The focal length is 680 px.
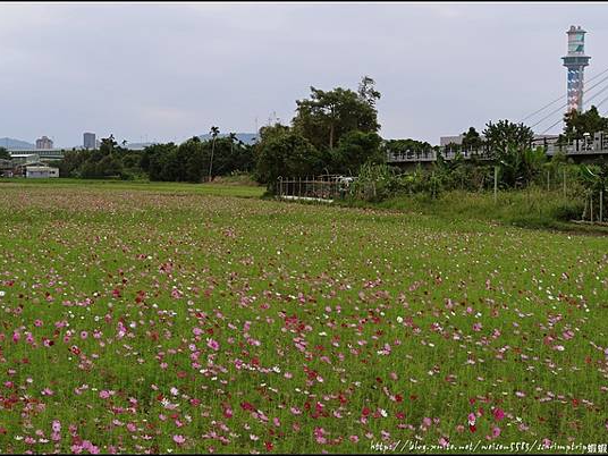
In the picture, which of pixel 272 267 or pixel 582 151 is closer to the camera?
pixel 272 267

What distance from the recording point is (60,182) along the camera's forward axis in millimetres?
2215

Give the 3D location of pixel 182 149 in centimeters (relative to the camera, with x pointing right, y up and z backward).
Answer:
(-1203, 778, -6692)

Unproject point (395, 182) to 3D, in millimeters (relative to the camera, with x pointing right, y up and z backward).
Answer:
(3762, 1893, -28010)

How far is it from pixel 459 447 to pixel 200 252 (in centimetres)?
778

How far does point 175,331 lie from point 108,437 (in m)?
2.26

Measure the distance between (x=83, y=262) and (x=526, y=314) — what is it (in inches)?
206

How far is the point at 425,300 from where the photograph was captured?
24.6 ft

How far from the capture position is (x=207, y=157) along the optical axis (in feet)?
220

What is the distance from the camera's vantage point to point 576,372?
495 centimetres

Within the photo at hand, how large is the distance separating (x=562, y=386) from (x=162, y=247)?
753 centimetres

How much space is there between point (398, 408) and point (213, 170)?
64594 millimetres

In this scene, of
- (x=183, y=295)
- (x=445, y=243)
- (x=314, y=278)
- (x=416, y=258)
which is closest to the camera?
(x=183, y=295)

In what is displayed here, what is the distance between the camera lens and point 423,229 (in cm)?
1679

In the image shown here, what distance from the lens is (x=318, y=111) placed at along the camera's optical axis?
179 ft

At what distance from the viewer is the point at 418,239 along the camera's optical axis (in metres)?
14.0

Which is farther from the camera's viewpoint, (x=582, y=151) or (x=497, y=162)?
(x=582, y=151)

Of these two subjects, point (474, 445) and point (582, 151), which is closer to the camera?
point (474, 445)

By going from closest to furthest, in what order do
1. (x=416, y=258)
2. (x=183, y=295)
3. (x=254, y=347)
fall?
(x=254, y=347) → (x=183, y=295) → (x=416, y=258)

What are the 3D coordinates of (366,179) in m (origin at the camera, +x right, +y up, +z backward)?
(2.74, 2.10, -29.57)

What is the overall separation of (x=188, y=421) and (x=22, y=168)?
2.12 m

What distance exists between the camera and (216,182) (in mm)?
64071

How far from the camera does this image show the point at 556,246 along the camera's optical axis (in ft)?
43.0
